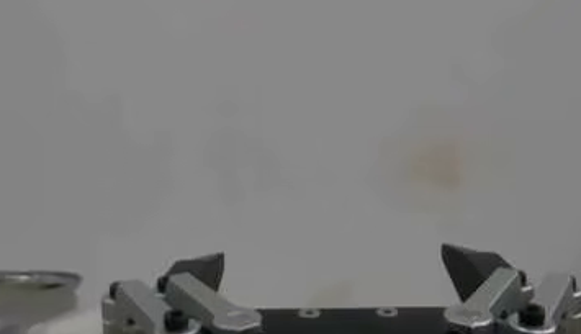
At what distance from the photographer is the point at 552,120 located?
0.693m

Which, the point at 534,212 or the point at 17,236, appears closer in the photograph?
the point at 534,212

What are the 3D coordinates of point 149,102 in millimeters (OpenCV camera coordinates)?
(-198, -92, 767)

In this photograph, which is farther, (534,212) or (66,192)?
(66,192)

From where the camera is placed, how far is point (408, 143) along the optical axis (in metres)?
0.713

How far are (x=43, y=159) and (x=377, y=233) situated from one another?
47.8 cm

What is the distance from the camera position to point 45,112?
781 millimetres

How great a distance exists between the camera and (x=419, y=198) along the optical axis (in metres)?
0.707

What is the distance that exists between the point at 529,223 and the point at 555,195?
0.050 meters

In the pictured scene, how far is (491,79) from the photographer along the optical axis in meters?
0.706

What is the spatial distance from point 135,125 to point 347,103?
0.300 meters

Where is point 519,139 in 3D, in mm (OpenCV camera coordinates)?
(302, -36, 696)

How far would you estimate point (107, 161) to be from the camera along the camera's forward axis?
766 mm

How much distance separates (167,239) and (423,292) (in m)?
0.347

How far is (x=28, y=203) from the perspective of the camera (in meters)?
0.772

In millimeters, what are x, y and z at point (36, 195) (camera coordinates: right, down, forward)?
(-356, 39, 772)

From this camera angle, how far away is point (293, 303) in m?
0.717

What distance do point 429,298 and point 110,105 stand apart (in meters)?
0.510

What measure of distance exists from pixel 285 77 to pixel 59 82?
12.97 inches

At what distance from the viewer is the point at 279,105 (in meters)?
0.737
